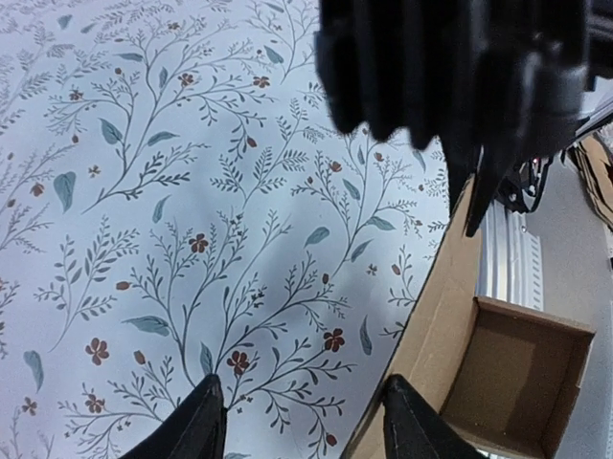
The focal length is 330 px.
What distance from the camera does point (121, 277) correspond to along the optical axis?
7.72 inches

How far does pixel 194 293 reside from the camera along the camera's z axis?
0.695 feet

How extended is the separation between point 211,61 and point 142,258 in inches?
8.21

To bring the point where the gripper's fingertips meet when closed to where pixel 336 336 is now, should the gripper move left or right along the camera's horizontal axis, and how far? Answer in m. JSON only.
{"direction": "right", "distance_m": 0.024}

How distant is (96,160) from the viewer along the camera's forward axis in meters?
0.217

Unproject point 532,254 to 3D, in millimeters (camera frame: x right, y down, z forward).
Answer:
(312, 42, 371)

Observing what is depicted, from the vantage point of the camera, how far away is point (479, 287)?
12.21 inches

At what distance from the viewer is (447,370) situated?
19.1cm

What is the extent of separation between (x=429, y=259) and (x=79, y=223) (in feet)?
0.993

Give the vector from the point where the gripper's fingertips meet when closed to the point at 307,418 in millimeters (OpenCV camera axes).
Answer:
(2, 86, 113)

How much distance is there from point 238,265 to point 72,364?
0.138 metres

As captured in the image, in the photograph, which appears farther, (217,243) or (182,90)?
(182,90)

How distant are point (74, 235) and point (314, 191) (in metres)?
0.196

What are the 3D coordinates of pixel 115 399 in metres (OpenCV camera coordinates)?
(-0.121, 0.113, 0.165)

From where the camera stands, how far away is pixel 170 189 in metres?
0.232

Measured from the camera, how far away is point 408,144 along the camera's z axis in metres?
0.350

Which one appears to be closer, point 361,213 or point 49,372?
point 49,372

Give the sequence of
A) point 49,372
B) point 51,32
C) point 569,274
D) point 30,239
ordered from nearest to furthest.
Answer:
point 49,372, point 30,239, point 51,32, point 569,274

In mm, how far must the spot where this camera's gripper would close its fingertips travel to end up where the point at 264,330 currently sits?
132

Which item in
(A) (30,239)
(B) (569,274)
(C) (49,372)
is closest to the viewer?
(C) (49,372)

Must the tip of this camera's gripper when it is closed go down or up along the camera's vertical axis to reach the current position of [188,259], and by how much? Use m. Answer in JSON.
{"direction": "up", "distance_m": 0.028}

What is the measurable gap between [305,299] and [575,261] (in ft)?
1.653

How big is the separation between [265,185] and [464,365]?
0.751 ft

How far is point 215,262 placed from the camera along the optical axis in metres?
0.225

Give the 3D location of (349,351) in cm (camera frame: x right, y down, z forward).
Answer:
(3.5, 9.8, 23.6)

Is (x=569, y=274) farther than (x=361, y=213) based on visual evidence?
Yes

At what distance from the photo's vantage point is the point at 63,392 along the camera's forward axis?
0.499 ft
